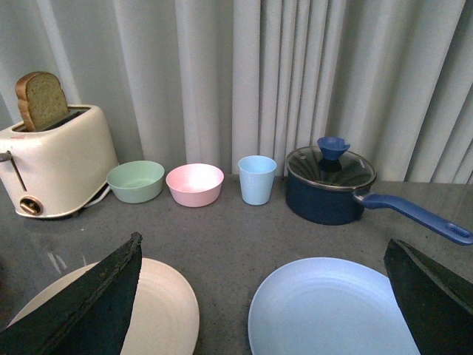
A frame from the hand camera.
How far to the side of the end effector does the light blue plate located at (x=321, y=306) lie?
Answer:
right: 0.103 meters
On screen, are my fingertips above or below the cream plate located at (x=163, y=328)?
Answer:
above
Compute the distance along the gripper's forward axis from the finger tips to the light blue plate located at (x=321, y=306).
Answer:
around 0.176 meters
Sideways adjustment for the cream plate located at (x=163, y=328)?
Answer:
left: 0.096 meters
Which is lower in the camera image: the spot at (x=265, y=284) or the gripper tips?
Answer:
the spot at (x=265, y=284)
